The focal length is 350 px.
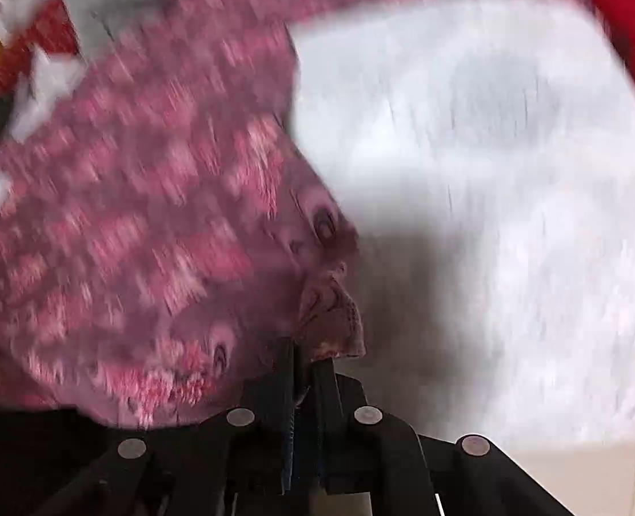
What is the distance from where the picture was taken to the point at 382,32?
25.7 centimetres

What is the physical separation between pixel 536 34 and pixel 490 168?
0.158 meters

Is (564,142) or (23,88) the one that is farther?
(23,88)

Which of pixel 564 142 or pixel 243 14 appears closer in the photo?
pixel 564 142

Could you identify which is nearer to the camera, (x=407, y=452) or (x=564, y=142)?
(x=407, y=452)

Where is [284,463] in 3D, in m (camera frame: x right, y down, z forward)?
(-0.007, 0.046, 0.068)

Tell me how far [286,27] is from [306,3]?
5.1 cm

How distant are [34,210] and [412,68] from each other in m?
0.369

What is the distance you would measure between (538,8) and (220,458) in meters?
0.389

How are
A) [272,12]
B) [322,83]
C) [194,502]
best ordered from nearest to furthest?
[194,502], [322,83], [272,12]

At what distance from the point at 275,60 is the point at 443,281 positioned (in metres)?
0.230

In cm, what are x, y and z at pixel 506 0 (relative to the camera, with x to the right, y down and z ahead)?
(18.4, -24.0, 22.9)

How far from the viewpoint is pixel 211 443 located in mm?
69

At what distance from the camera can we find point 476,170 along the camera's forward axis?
187mm

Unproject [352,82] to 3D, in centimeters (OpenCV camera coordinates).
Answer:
(2.8, -13.4, 24.4)

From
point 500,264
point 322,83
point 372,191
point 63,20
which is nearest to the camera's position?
point 500,264

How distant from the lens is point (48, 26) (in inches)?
21.44

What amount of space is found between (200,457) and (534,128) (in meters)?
0.236

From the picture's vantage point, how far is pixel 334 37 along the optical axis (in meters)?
0.273

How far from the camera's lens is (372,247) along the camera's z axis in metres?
0.194

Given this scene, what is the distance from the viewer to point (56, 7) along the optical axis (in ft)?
1.658

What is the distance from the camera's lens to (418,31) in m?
0.245

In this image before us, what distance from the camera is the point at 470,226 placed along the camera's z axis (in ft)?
0.583
